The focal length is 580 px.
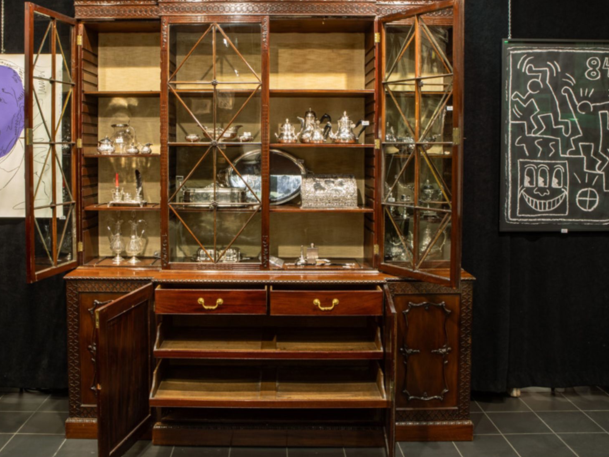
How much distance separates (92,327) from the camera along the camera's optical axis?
330 cm

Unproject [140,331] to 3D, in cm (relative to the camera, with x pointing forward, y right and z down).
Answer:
(316, -90, 56)

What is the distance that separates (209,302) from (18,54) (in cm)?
213

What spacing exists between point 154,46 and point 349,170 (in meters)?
1.52

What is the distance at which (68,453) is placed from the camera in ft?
10.4

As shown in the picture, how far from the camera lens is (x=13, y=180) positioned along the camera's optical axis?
3.78 meters

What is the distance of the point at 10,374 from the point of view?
3873 mm

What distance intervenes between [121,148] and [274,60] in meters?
1.14

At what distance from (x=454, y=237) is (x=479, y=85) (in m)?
1.30

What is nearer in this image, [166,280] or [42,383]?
[166,280]

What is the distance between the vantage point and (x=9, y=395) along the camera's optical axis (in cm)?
390

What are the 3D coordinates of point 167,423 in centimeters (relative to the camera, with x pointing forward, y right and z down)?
(331, -78, 111)

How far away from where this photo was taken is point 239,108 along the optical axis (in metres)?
3.50

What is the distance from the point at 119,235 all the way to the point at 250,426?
4.74ft

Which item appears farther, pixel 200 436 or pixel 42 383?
pixel 42 383

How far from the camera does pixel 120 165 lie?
3.81 metres

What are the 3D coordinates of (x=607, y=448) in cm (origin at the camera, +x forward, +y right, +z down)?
(335, 168, 122)

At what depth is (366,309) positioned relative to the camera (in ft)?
10.7

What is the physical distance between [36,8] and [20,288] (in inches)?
72.7

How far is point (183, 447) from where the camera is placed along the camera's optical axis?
3.27 metres
